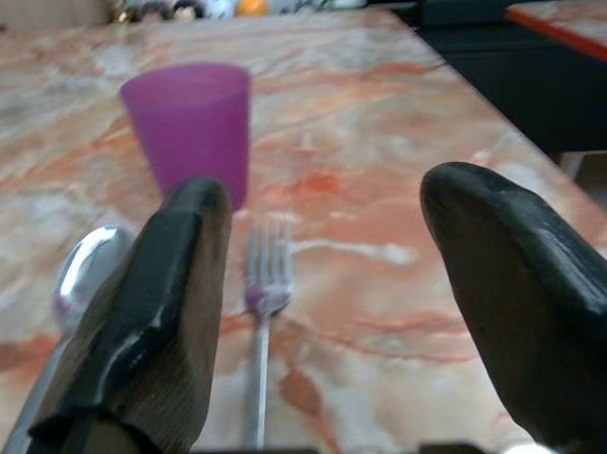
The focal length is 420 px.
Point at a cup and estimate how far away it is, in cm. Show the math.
Pixel: (190, 126)
Endpoints: (136, 134), (248, 137)
Size in the image = √((248 - 136)² + (137 - 134)²) = 112 px
Actual size ≈ 6.1 cm
Distance = focal length · actual size / size in the image = 420 · 6.1 / 112 = 22.9 cm
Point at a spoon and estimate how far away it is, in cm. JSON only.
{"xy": [89, 276], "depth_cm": 20.6}
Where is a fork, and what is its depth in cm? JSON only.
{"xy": [263, 317], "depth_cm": 19.6}
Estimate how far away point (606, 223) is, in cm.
23.8
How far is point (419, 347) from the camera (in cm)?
17.9
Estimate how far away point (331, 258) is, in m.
0.229
